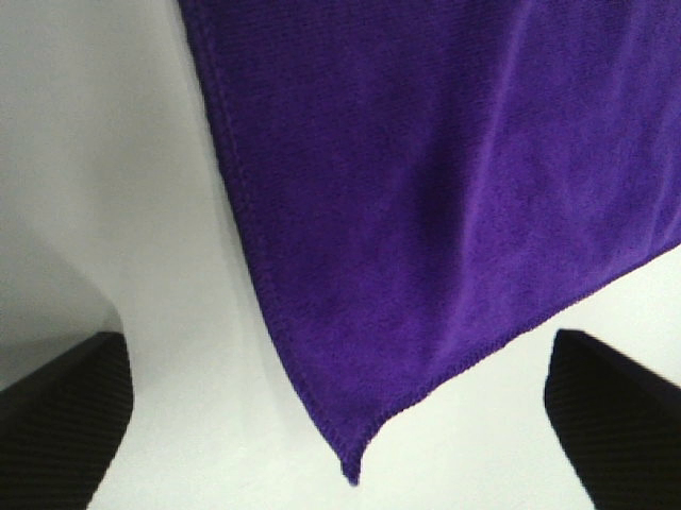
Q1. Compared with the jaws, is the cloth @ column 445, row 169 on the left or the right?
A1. right

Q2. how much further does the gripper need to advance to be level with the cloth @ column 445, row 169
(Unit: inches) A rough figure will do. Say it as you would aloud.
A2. two inches

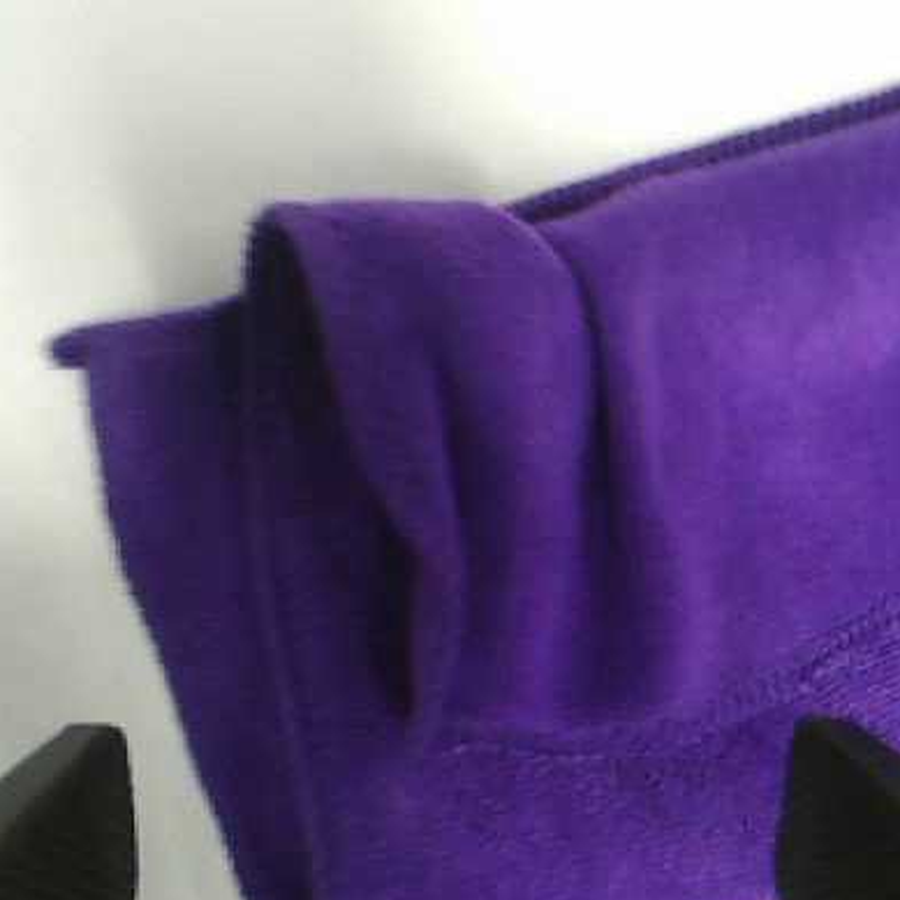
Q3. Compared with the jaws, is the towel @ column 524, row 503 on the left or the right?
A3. right

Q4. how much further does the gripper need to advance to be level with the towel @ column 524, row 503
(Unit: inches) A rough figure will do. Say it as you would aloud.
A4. two inches

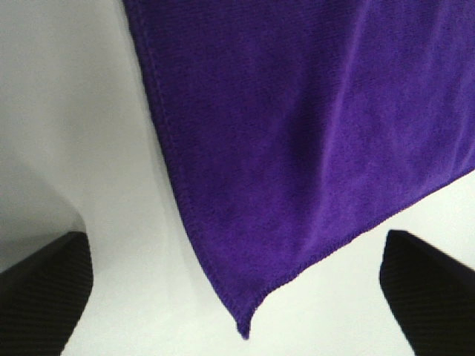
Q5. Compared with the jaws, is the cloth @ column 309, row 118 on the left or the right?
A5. right

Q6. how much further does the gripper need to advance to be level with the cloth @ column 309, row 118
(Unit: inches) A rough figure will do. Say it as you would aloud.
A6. two inches

